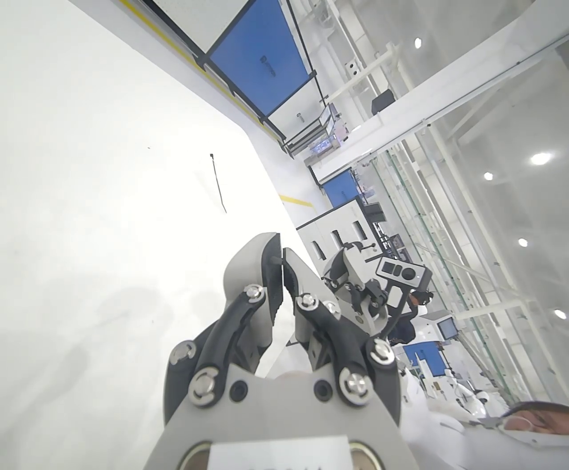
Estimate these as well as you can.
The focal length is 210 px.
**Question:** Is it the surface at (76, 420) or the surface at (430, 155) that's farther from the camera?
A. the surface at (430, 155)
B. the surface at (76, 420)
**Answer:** A. the surface at (430, 155)

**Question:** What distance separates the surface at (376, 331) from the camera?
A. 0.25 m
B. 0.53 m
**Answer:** A. 0.25 m

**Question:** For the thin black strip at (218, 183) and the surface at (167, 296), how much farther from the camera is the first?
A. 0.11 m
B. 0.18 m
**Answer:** B. 0.18 m

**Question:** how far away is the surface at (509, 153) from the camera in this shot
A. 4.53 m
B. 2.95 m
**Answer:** B. 2.95 m

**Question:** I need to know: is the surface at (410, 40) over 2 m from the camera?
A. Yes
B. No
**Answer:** A. Yes

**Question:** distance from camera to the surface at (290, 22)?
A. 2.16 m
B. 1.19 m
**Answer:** A. 2.16 m

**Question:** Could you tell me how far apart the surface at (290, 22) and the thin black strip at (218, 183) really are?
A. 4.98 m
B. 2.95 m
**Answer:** B. 2.95 m

